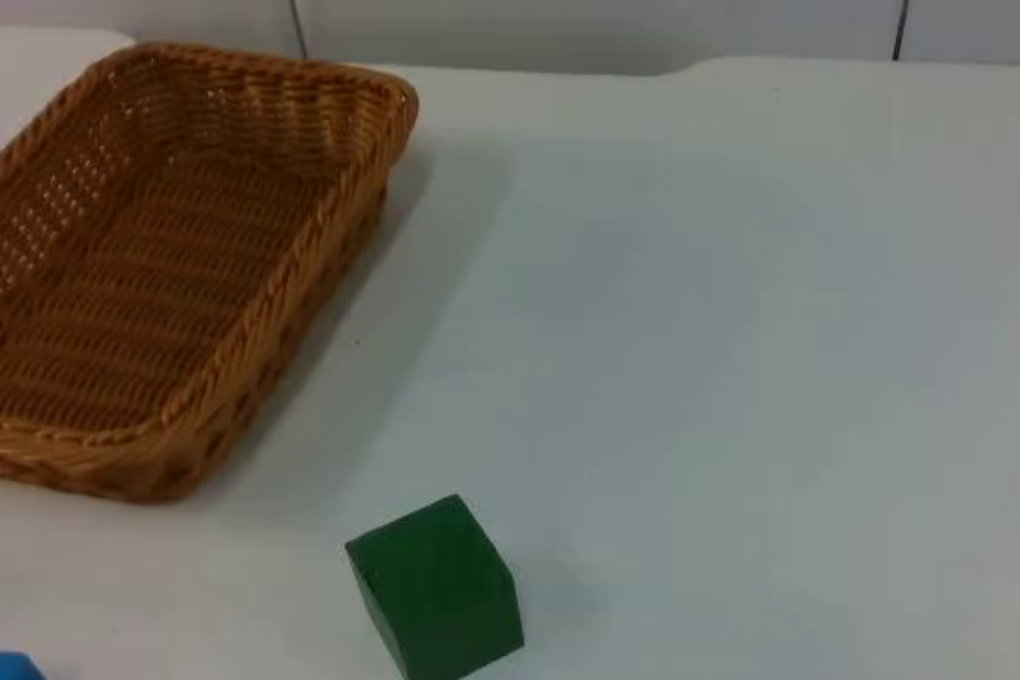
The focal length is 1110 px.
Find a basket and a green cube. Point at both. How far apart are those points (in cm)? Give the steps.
Basket: pixel (185, 254), depth ~ 59.7 cm
Green cube: pixel (433, 595), depth ~ 40.7 cm
Difference across the image ~ 22.5 cm
Depth difference = 59.7 - 40.7 = 19.0 cm
Straight-line distance = sqrt(difference across the image**2 + depth difference**2) = sqrt(22.5**2 + 19.0**2) = 29.4 cm
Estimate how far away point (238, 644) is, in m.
0.453
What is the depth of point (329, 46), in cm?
75.5
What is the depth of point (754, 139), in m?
0.661
